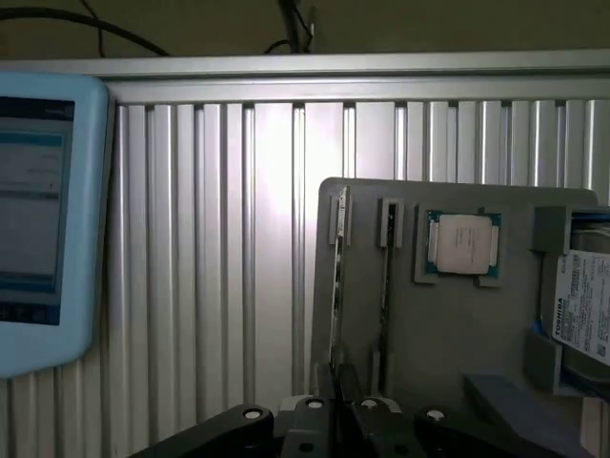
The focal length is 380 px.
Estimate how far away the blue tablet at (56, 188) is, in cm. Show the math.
Physical size ≈ 20.9 cm
Opposite edges: (56, 74), (56, 364)
Apparent size = 364 - 74 = 290 px
Distance = focal length * physical size / apparent size = 380 * 20.9 / 290 = 27.4 cm
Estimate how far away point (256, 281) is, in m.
0.298
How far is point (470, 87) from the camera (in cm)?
28.6
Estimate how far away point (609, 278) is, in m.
0.206
